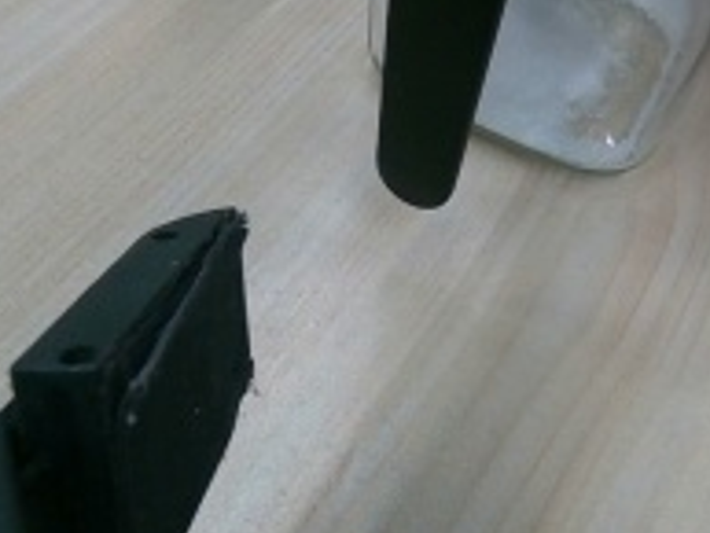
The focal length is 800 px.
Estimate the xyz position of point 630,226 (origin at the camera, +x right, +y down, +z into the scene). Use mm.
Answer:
(60, -9, 168)

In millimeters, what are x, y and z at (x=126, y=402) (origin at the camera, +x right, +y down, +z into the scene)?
(-18, 11, 70)

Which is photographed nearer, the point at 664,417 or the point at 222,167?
the point at 664,417

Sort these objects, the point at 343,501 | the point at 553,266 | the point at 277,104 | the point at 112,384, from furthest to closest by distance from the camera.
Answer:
the point at 277,104, the point at 553,266, the point at 343,501, the point at 112,384

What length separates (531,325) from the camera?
0.16 meters

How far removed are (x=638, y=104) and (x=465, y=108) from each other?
0.05 m

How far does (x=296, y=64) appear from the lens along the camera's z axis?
0.19m

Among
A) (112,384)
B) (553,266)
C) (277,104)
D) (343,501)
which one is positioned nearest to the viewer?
(112,384)

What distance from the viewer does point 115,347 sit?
0.07 meters

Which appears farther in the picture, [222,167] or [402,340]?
[222,167]

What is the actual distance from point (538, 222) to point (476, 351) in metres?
0.03

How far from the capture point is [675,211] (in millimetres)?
170

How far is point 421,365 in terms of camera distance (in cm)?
15.3

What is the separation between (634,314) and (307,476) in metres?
0.07

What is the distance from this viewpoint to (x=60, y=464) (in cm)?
6.9

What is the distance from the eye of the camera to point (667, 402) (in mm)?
148

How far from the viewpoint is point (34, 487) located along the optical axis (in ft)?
0.23

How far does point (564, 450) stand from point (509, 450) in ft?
0.03

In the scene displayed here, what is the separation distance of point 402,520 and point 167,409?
7.3cm

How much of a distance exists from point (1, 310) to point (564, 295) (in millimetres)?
108

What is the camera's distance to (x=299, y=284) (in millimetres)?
162

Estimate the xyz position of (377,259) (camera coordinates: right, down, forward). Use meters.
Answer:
(0.005, -0.002, 0.165)
